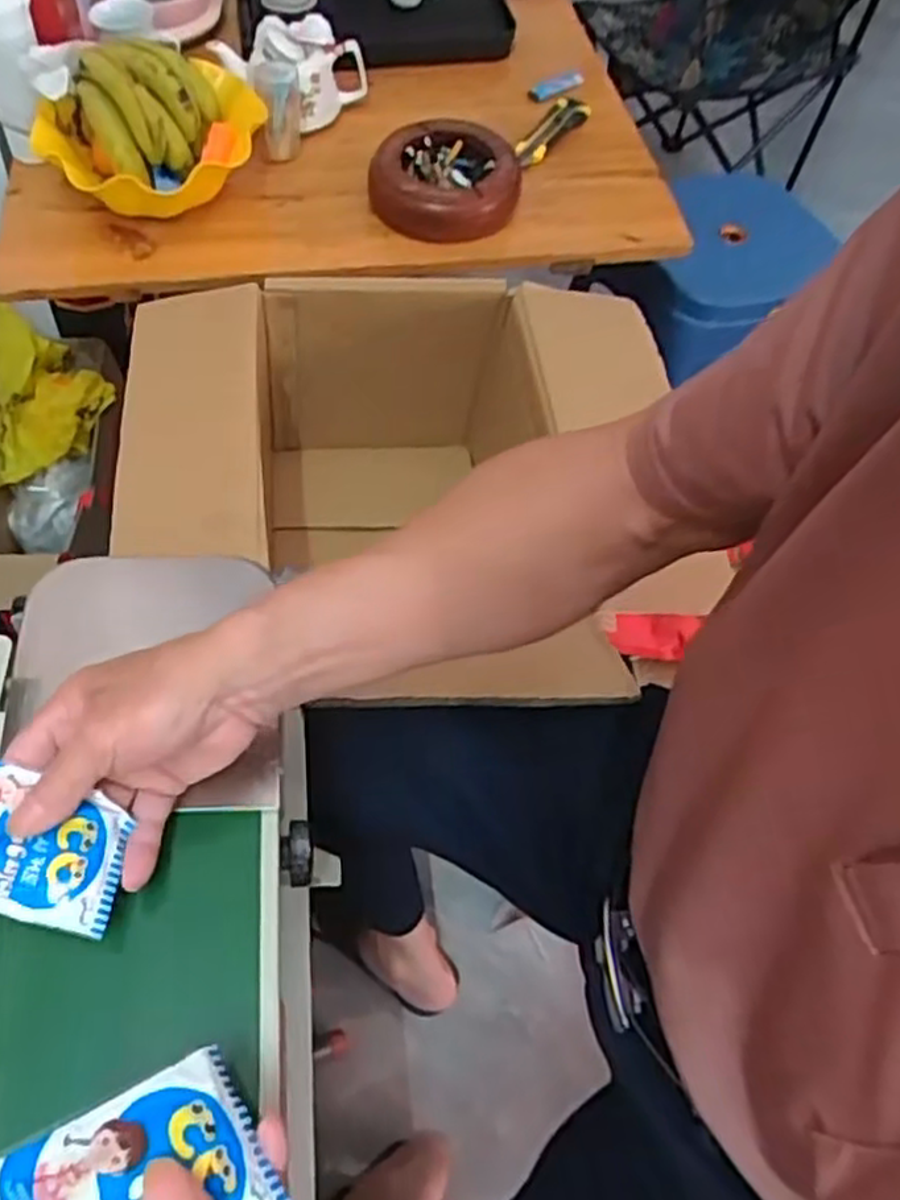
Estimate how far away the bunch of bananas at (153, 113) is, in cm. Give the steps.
Edge pixels: (71, 115), (222, 115)
True size ≈ 16.2 cm
Size in pixels = 222 - 71 = 151 px
Focal length ≈ 870 px
Depth = focal length · true size / size in pixels = 870 · 16.2 / 151 = 93.3 cm
